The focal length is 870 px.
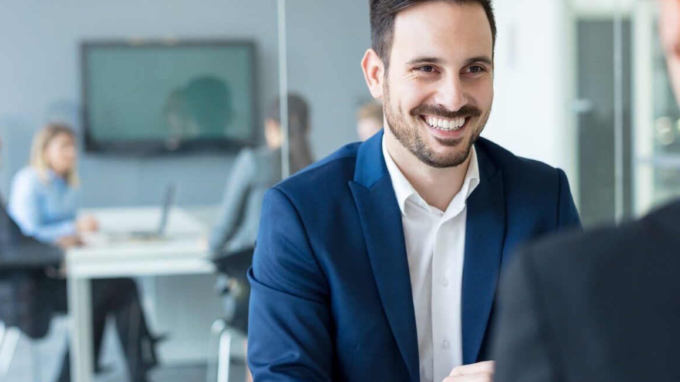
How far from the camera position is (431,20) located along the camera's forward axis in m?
1.60

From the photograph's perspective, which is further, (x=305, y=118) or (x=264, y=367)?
(x=305, y=118)

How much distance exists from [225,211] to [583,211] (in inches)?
70.1

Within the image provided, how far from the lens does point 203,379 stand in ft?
11.8

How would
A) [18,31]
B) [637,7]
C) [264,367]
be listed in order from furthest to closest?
1. [637,7]
2. [18,31]
3. [264,367]

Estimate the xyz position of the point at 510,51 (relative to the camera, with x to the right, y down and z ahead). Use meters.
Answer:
(0.81, -0.67, 4.18)

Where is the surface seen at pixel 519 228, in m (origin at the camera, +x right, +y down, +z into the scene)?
(0.33, 0.07, 1.61)

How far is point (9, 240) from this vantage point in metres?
3.37

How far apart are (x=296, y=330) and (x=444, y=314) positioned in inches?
11.8

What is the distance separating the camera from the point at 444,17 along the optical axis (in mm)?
1600

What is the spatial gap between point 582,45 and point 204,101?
6.11ft

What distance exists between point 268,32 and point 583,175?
5.64ft

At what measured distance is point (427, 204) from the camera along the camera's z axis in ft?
5.32

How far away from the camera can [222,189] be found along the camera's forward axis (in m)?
3.54

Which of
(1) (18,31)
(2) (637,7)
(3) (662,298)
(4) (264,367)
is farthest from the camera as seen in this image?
(2) (637,7)

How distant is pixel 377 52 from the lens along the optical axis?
5.65 feet

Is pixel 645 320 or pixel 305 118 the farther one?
pixel 305 118

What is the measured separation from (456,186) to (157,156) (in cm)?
206

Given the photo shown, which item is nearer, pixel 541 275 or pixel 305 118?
pixel 541 275

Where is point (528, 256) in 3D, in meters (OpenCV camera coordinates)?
(0.13, 0.05, 0.61)

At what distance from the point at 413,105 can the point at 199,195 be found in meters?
2.06

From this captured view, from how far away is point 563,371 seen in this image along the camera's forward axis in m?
0.57

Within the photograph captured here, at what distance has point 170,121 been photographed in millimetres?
3481
